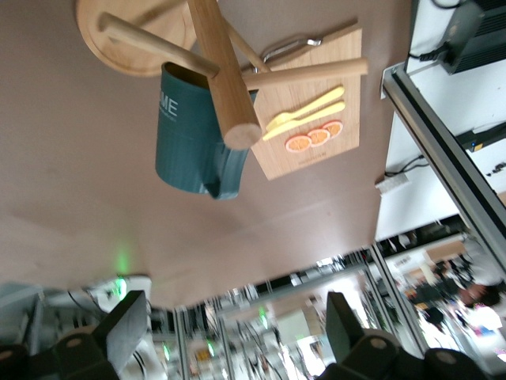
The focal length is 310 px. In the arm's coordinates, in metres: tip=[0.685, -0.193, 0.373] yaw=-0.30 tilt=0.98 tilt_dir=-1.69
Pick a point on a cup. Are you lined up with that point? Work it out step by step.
Cup: pixel (186, 142)
Going straight down, the gripper lands at: (194, 126)
Error right in the picture ≈ -0.009 m
Error up in the picture ≈ -0.013 m
Picture right, in the arm's axes = (cos(yaw), sin(yaw)) = (cos(-0.30), sin(-0.30)) = (0.955, -0.296)
Picture up, in the arm's axes = (-sin(yaw), cos(yaw)) = (0.296, 0.955)
Move = error right × picture right + error up × picture up = -0.009 × (0.955, -0.296) + (-0.013) × (0.296, 0.955) = (-0.012, -0.010) m
New position = tip + move = (0.685, -0.193) + (-0.012, -0.010) = (0.673, -0.203) m
Length of the move = √((-0.012)² + (-0.010)²) = 0.016 m
Lined up (within 0.02 m)? 0.016 < 0.02, so yes
